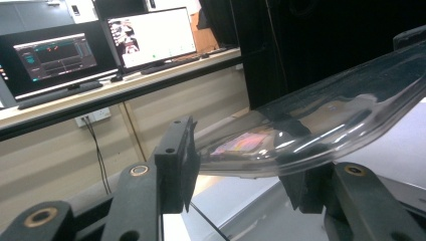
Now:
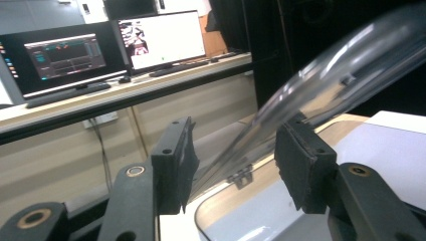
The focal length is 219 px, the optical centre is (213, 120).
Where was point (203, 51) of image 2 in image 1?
[194, 48]
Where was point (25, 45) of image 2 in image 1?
[14, 47]
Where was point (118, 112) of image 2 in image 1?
[110, 110]
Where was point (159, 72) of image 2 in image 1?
[150, 70]
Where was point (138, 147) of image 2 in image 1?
[132, 144]
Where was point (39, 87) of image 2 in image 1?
[30, 89]
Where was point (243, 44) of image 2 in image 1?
[233, 40]
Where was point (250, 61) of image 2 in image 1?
[239, 55]
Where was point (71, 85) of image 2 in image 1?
[63, 86]
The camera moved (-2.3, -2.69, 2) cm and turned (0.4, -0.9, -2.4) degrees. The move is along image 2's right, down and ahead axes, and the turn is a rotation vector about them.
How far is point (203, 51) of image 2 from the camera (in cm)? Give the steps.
Same point in image 1: (194, 48)
Lens distortion: small
With the camera's turn undone = (194, 48) rotated by (-0.4, 0.9, 2.4) degrees = (200, 49)
Shift in x = 200 − 203 = -3 px, too small to triangulate
Estimated depth ≈ 176.4 cm
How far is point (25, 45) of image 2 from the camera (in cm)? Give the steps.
Same point in image 1: (14, 47)
Lens distortion: small
With the camera's turn undone = (14, 47) rotated by (-0.4, 0.9, 2.4) degrees = (24, 42)
Shift in y = 42 − 45 = -3 px, too small to triangulate
Estimated depth ≈ 122.0 cm
